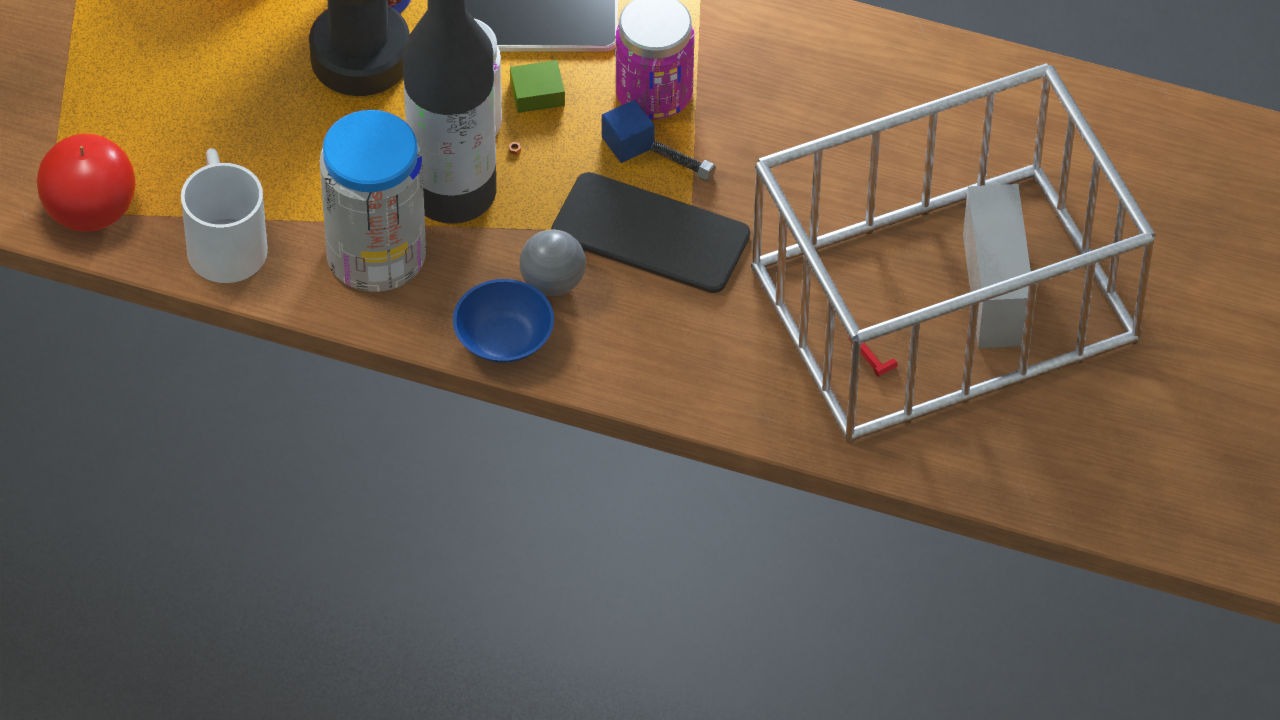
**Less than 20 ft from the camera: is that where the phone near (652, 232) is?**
yes

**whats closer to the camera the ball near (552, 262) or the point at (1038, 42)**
the ball near (552, 262)

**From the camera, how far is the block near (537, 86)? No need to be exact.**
14 ft

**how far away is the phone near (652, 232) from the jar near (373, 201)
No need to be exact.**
1 ft

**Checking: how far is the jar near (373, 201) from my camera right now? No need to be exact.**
14 ft

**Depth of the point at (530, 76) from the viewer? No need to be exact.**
14 ft

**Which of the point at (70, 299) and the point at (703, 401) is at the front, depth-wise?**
the point at (703, 401)

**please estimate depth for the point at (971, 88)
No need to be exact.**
14 ft

